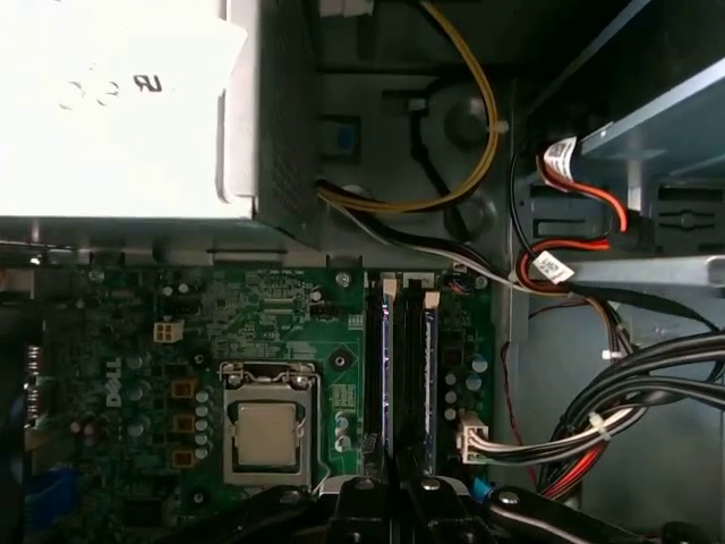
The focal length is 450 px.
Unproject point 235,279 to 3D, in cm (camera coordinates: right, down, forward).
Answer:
(-6.7, 0.1, 23.9)

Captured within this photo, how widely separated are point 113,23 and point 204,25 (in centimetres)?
2.0

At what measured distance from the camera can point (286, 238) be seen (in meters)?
0.15

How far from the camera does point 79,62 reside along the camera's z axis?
0.10 m

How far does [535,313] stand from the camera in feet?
0.82

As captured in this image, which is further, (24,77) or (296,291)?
(296,291)

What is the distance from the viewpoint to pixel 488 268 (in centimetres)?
22.9

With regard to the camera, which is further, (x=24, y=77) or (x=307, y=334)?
(x=307, y=334)

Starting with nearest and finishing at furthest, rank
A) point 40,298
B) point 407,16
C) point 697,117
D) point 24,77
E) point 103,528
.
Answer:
1. point 24,77
2. point 697,117
3. point 407,16
4. point 40,298
5. point 103,528

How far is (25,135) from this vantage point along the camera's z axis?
3.79 inches

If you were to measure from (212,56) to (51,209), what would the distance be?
4.8 cm

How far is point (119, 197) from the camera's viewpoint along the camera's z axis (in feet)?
0.32

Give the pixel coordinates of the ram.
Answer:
(385,375)

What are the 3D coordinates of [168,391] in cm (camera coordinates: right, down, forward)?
(-10.2, 6.0, 23.7)

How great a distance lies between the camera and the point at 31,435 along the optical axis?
0.745 feet

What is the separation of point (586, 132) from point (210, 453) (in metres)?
0.23

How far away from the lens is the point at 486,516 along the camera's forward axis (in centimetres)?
9.4

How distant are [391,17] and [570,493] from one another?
0.21 meters
